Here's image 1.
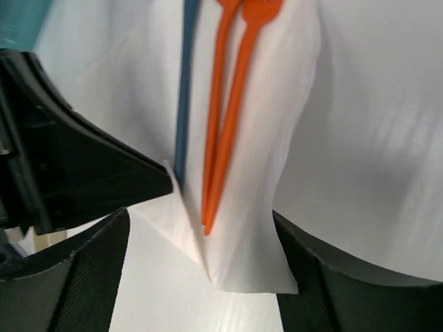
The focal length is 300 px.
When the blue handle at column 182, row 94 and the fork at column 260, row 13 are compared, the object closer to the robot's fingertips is the blue handle.
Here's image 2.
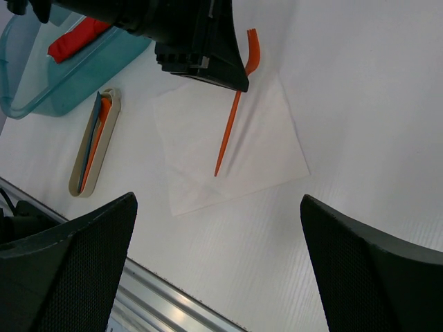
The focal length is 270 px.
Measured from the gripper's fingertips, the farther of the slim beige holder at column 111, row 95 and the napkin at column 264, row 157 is the slim beige holder.
